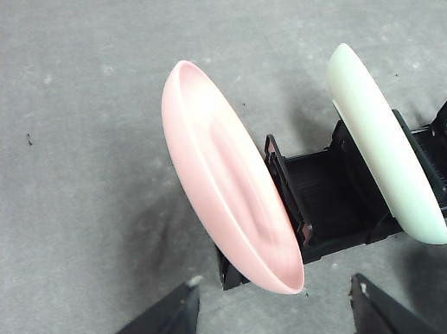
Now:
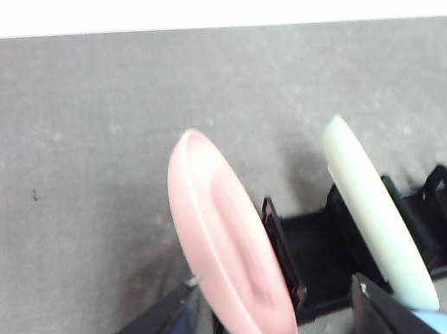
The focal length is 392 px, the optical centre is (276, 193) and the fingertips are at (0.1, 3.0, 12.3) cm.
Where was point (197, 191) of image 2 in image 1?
[195, 129]
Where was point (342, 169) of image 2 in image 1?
[350, 102]
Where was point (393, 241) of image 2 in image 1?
[404, 177]
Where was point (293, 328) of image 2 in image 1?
[299, 265]
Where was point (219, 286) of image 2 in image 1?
[223, 224]
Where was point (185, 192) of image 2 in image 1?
[182, 129]
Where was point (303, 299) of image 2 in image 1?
[308, 237]
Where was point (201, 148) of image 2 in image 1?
[196, 81]
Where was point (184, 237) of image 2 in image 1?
[185, 177]
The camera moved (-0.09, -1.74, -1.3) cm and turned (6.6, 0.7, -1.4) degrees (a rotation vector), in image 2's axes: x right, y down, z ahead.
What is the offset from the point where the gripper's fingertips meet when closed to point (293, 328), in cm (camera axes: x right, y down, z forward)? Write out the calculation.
Match in image 1: (299, 265)
Lens distortion: small
With the camera's turn undone = (299, 265) rotated by (-6.6, -0.7, 1.4) degrees = (292, 313)
Disparity in y = 313 - 328 = -15 px
Pixels from centre = 313 - 193 = 120 px
Depth = (focal length × move down - pixels from centre × move ahead) / disparity = (392 × (-1.74) - 120 × (-1.3)) / (-15) = (-682.08 - (-156)) / (-15) = -526.08 / (-15) = 35.1 cm
Right of the camera = (x - centre x) × depth / focal length = (293 - 276) × 35.1 / 392 = 1.5 cm
Down from the camera = (y - centre y) × depth / focal length = (328 - 193) × 35.1 / 392 = 12.1 cm
From the fingertips = (right, down, depth) - fingertips = (1.5, 12.1, 35.1) - (0.1, 3.0, 12.3) = (1.4, 9.1, 22.8) cm
Would closing now pinch that exact spot? no
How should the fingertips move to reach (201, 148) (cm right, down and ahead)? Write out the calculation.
Match in image 1: (196, 81)
Lens distortion: small
With the camera's turn undone = (196, 81) rotated by (-6.6, -0.7, 1.4) degrees = (195, 126)
Disparity in y = 126 - 148 = -22 px
Pixels from centre = 126 - 193 = -67 px
Depth = (focal length × move down - pixels from centre × move ahead) / disparity = (392 × (-1.74) - (-67) × (-1.3)) / (-22) = (-682.08 - 87.1) / (-22) = -769.18 / (-22) = 35.0 cm
Right of the camera = (x - centre x) × depth / focal length = (201 - 276) × 35.0 / 392 = -6.7 cm
Down from the camera = (y - centre y) × depth / focal length = (148 - 193) × 35.0 / 392 = -4.0 cm
From the fingertips = (right, down, depth) - fingertips = (-6.7, -4.0, 35.0) - (0.1, 3.0, 12.3) = (-6.8, -7.0, 22.7) cm
Would closing now pinch that exact spot? no
